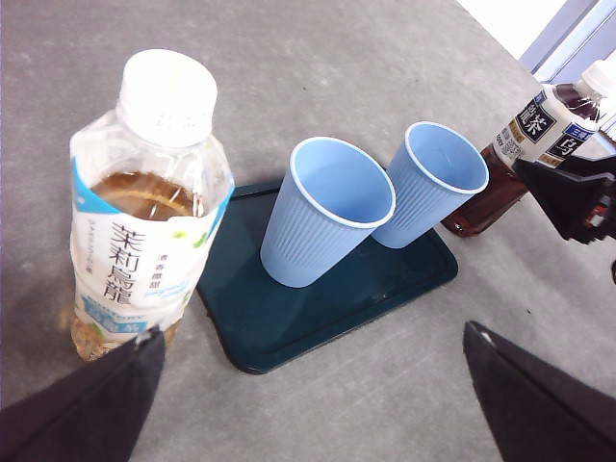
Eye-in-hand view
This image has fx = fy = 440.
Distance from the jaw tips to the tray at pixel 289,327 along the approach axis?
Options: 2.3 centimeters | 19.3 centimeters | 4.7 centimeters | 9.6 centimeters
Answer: 19.3 centimeters
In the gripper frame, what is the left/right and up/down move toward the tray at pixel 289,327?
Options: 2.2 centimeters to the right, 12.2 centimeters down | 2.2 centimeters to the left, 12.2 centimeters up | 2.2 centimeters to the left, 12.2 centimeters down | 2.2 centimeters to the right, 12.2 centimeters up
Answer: 2.2 centimeters to the left, 12.2 centimeters down
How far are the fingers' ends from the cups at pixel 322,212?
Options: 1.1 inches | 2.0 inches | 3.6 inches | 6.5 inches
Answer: 6.5 inches
